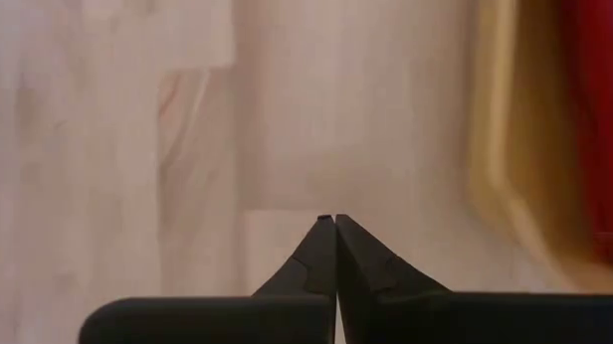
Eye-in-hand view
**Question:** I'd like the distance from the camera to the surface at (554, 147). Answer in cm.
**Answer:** 14.9 cm

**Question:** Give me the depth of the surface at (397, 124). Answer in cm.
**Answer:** 16.1 cm

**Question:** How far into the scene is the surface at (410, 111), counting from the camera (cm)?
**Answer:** 16.0 cm

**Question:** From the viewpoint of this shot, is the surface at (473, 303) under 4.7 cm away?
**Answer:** yes

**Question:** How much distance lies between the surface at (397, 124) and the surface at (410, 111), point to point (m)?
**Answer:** 0.009 m

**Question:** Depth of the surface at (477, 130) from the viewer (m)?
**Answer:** 0.154 m

